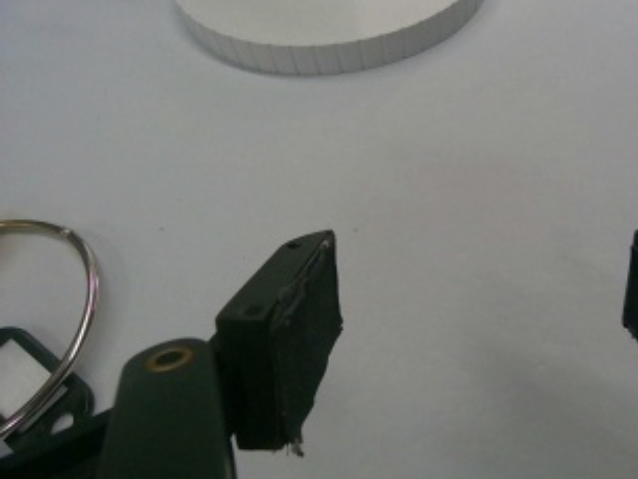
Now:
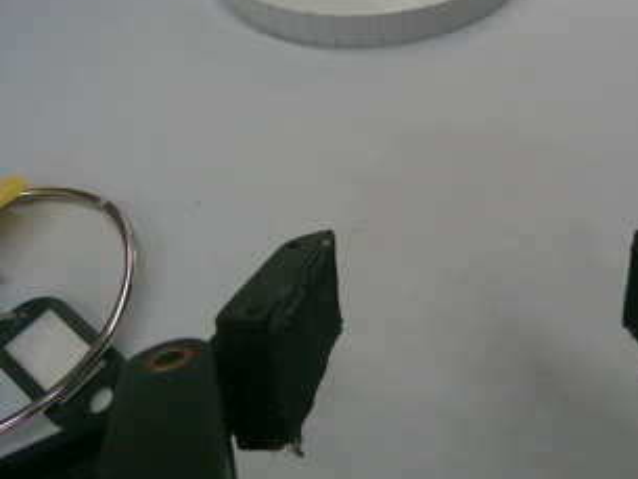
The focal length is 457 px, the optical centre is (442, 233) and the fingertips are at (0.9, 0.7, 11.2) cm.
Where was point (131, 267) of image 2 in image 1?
[94, 293]
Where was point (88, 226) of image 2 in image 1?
[51, 257]
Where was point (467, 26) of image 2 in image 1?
[423, 51]
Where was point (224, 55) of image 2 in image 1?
[188, 86]
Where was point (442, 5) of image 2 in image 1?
[395, 34]
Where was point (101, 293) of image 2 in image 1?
[63, 322]
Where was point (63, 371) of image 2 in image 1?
[24, 398]
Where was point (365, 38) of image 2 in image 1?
[326, 66]
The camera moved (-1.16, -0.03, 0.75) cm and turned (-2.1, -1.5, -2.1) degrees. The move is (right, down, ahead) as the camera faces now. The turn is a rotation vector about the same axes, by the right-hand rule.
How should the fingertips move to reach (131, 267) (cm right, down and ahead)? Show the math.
Match in image 1: (94, 293)
Lens distortion: small
Without the rotation = (94, 293) rotated by (2.1, 1.5, 2.1) degrees = (112, 263)
Disparity in x = 112 − 131 = -19 px
Pixels from centre = 112 − 442 = -330 px
Depth = (focal length × move right − pixels from centre × move ahead) / disparity = (457 × (-1.16) − (-330) × 0.75) / (-19) = (-530.12 − (-247.5)) / (-19) = -282.62 / (-19) = 14.9 cm
Right of the camera = (x − centre x) × depth / focal length = (131 − 442) × 14.9 / 457 = -10.1 cm
Down from the camera = (y − centre y) × depth / focal length = (267 − 233) × 14.9 / 457 = 1.1 cm
From the fingertips = (right, down, depth) − fingertips = (-10.1, 1.1, 14.9) − (0.9, 0.7, 11.2) = (-11.0, 0.4, 3.7) cm
Between the fingers? no
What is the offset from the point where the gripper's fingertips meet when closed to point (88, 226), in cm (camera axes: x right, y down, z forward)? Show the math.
Match in image 1: (51, 257)
Lens distortion: small
Without the rotation = (51, 257) rotated by (2.1, 1.5, 2.1) degrees = (71, 226)
Disparity in x = 71 − 88 = -17 px
Pixels from centre = 71 − 442 = -371 px
Depth = (focal length × move right − pixels from centre × move ahead) / disparity = (457 × (-1.16) − (-371) × 0.75) / (-17) = (-530.12 − (-278.25)) / (-17) = -251.87 / (-17) = 14.8 cm
Right of the camera = (x − centre x) × depth / focal length = (88 − 442) × 14.8 / 457 = -11.5 cm
Down from the camera = (y − centre y) × depth / focal length = (226 − 233) × 14.8 / 457 = -0.2 cm
From the fingertips = (right, down, depth) − fingertips = (-11.5, -0.2, 14.8) − (0.9, 0.7, 11.2) = (-12.4, -0.9, 3.6) cm
Between the fingers? no
